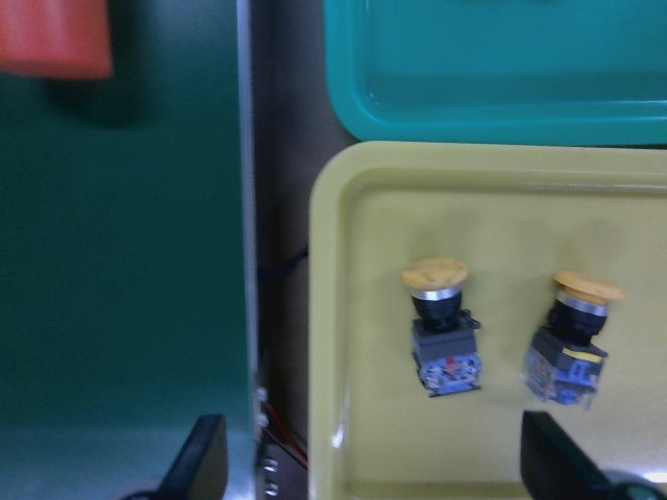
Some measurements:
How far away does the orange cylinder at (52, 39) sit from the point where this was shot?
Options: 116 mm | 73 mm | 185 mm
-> 185 mm
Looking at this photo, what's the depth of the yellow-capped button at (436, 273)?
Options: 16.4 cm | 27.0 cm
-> 27.0 cm
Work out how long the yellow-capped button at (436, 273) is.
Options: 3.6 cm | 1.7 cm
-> 3.6 cm
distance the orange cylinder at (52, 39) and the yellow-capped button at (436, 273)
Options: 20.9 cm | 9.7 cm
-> 20.9 cm
